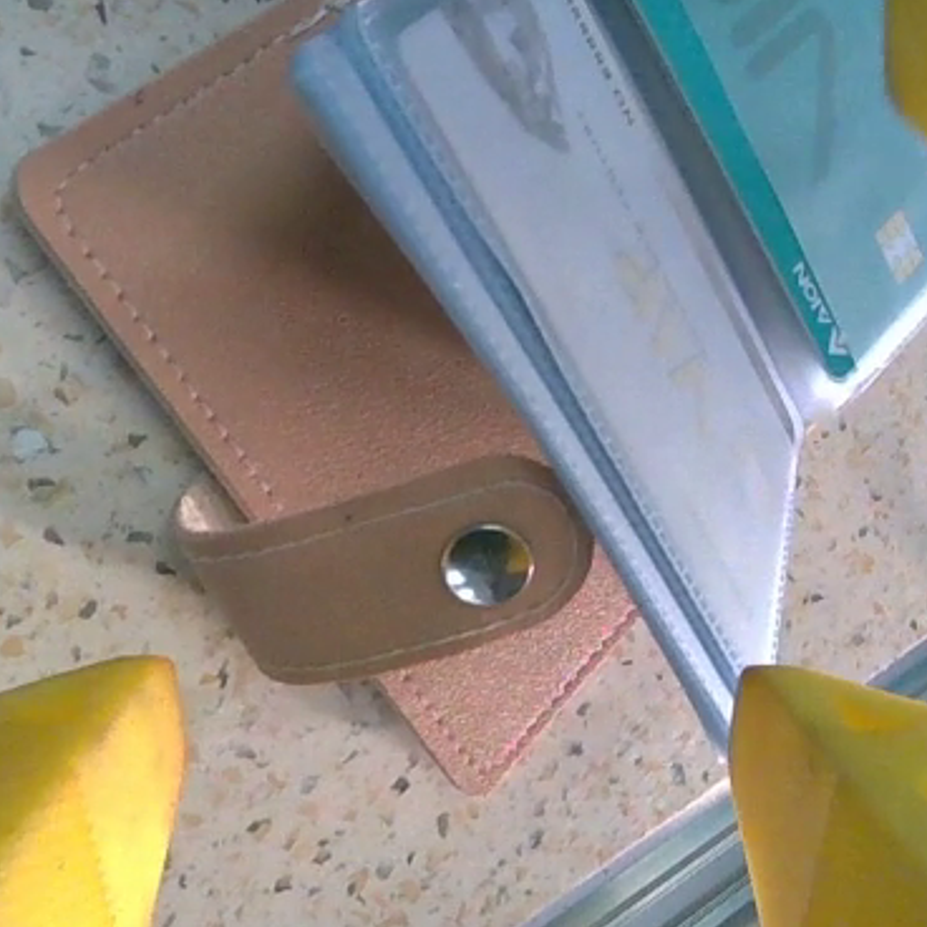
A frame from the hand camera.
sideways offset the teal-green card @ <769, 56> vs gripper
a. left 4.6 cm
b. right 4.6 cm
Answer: b
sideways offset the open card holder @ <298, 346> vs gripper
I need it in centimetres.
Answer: Left 2.0 cm.
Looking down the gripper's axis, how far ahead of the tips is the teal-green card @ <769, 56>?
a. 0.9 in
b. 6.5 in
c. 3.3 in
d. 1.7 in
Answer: c
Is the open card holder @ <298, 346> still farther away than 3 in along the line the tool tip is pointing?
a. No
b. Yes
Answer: a
